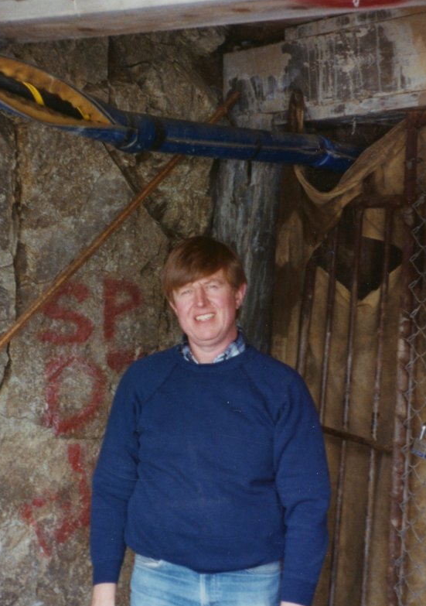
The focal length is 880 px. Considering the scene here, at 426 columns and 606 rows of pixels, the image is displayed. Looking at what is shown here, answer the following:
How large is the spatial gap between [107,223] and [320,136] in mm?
955

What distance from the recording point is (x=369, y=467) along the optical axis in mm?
3685

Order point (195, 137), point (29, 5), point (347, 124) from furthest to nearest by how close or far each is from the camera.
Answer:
point (347, 124)
point (195, 137)
point (29, 5)

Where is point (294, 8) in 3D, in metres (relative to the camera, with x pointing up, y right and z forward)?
(0.79, 0.22, 2.34)

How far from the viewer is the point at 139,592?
103 inches

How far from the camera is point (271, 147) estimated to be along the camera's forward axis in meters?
3.47

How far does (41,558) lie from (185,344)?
1.19 meters

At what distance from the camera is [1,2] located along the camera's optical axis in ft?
7.94

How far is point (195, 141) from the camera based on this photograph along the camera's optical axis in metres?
3.21

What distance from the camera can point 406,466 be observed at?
3396mm

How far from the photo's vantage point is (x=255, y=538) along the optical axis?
8.26ft

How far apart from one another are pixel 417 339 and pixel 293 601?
1385 mm

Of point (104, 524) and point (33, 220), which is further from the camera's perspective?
point (33, 220)

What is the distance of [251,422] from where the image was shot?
258cm

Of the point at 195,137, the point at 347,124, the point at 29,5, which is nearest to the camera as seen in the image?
the point at 29,5

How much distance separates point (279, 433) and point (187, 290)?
1.67 ft

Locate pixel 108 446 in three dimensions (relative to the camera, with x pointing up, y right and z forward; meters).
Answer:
(-0.45, -0.33, 2.77)

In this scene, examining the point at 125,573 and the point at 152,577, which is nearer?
the point at 152,577

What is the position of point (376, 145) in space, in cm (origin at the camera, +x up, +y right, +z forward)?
(67, 69, 373)

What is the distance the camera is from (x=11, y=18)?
2429 millimetres

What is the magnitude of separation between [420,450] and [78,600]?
146 cm

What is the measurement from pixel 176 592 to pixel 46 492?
1059 mm

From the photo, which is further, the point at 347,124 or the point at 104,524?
the point at 347,124
